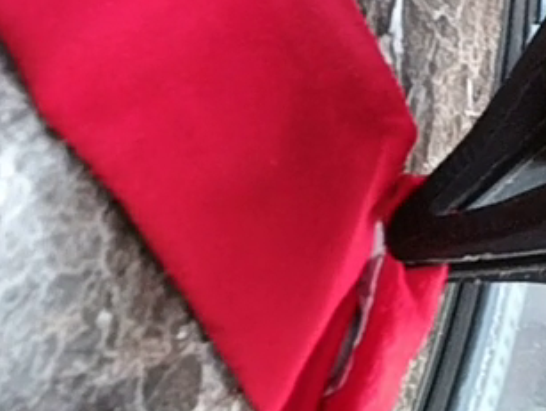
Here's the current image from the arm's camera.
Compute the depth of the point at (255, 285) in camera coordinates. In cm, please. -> It's 11.4 centimetres away.
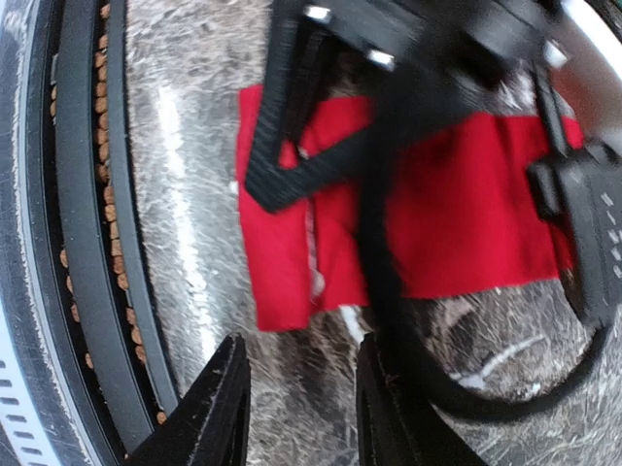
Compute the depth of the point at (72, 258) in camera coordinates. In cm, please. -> It's 12.2 centimetres away.
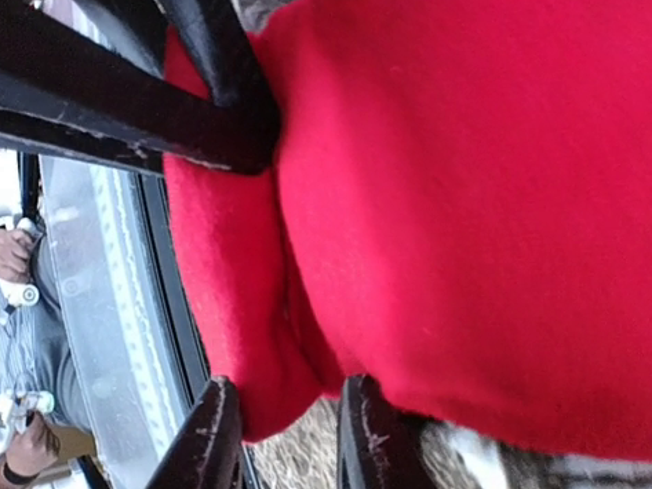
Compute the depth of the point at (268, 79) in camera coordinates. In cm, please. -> It's 9.2 centimetres away.
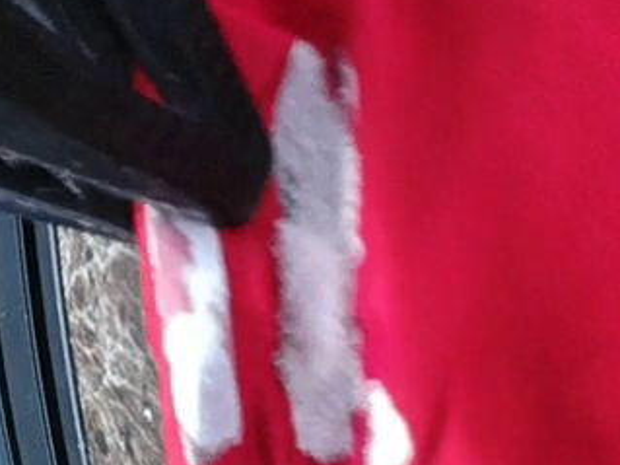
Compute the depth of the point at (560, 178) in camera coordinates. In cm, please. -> It's 7.2 centimetres away.
